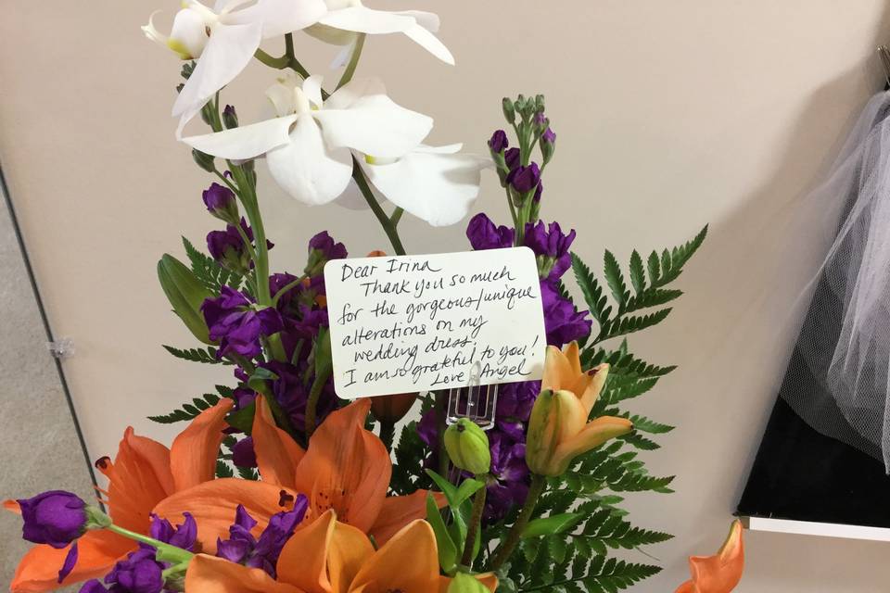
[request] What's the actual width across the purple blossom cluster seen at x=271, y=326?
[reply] 52 mm
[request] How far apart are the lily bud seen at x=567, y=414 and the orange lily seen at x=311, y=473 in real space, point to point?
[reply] 114 mm
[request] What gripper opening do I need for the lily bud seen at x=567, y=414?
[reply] 40 mm
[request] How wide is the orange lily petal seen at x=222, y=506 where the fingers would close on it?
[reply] 30 mm
